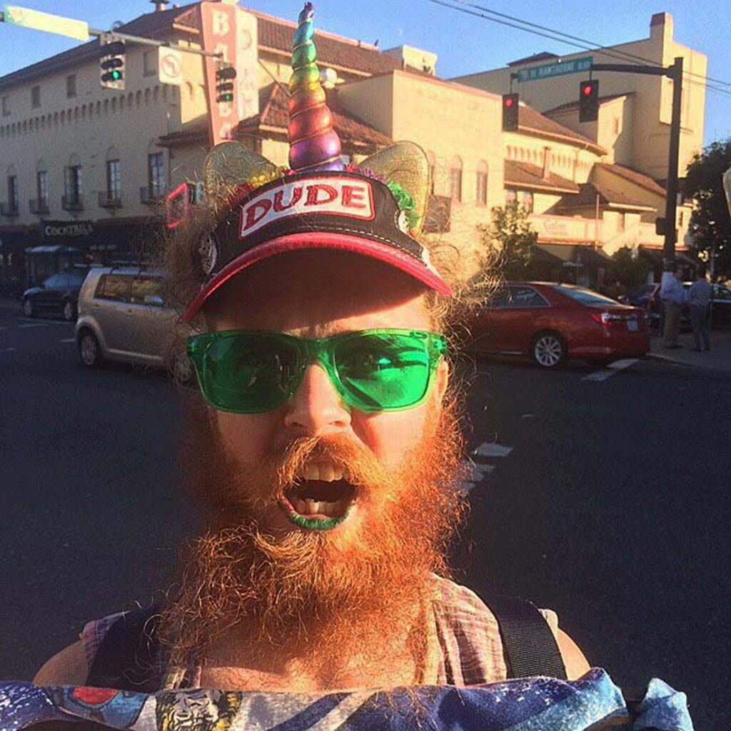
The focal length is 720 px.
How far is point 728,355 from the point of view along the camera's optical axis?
45.9 feet

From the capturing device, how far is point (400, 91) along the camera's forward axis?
26.1 metres

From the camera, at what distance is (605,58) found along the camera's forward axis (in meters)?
47.9

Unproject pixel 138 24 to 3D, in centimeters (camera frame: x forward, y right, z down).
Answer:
(3017, -952, -1427)

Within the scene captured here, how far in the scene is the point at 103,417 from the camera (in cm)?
810

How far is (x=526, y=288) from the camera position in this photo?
12.4m

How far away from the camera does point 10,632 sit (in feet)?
11.1

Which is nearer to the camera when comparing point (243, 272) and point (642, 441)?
point (243, 272)

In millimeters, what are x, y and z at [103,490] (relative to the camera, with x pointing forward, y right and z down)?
(5543, -2018, 958)

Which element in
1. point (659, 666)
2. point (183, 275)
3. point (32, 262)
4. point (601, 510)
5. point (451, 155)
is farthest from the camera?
point (32, 262)

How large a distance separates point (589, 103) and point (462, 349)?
16206 mm

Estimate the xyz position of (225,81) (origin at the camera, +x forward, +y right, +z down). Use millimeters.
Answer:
(16891, -3271, -6651)

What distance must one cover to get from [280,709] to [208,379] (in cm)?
51

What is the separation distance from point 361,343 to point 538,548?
3633mm

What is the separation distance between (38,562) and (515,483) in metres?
3.47

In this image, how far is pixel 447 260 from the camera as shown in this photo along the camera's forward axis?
4.68ft

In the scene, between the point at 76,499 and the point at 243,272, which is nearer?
the point at 243,272

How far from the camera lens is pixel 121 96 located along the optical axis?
30.1 m

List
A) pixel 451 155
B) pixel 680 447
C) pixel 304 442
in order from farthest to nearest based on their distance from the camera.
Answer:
pixel 451 155 > pixel 680 447 > pixel 304 442

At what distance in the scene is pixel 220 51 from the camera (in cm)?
2095

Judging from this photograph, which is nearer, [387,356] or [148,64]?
[387,356]

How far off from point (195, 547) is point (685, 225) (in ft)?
158

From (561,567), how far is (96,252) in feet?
102
